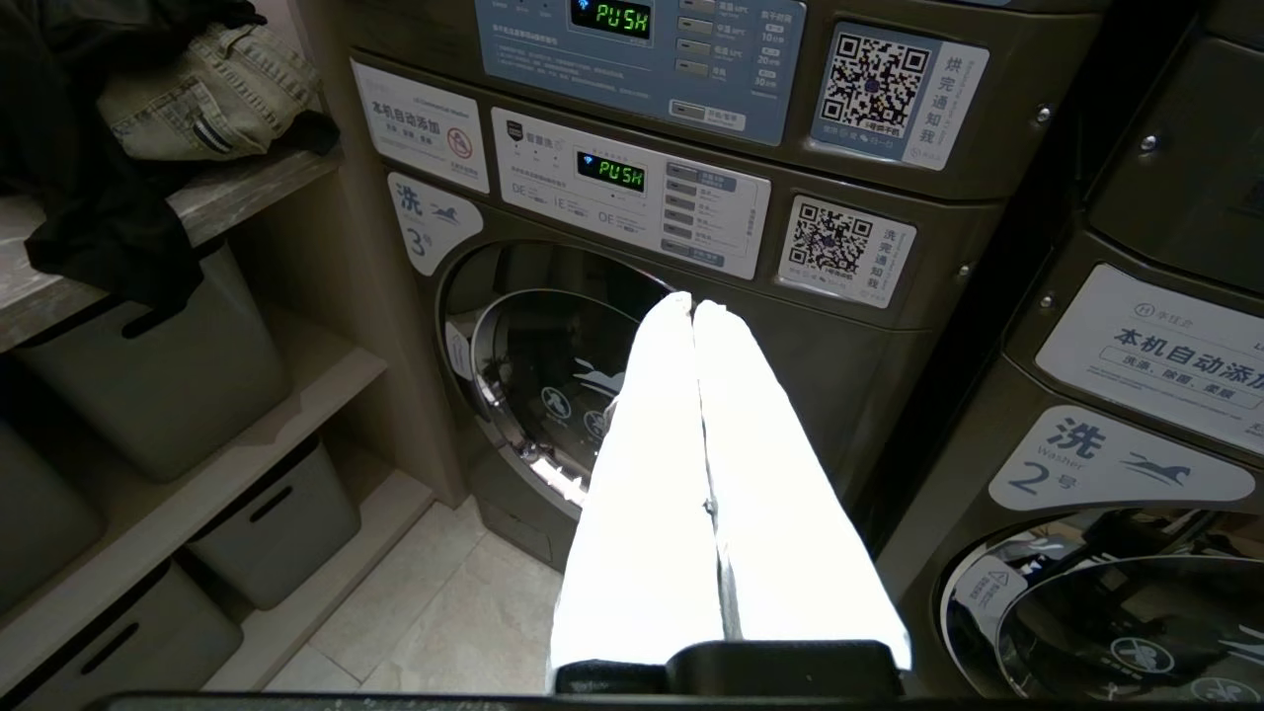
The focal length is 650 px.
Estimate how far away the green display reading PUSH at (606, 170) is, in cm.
63.1
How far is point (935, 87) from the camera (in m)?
0.438
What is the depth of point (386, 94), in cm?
69.5
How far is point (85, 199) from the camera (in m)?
0.631
